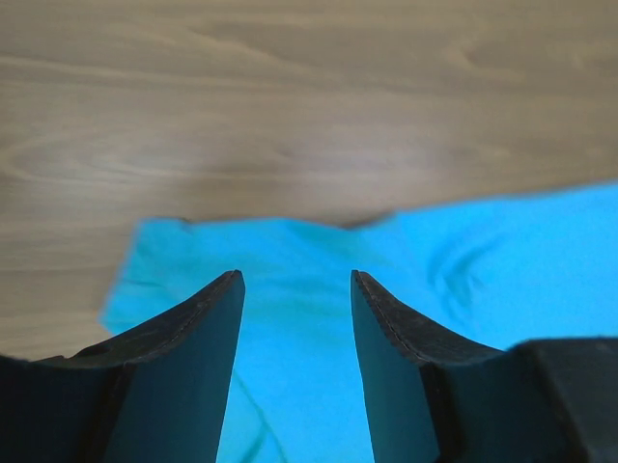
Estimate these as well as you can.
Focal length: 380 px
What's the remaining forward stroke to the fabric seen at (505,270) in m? Around 0.087 m
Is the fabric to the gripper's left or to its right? Right
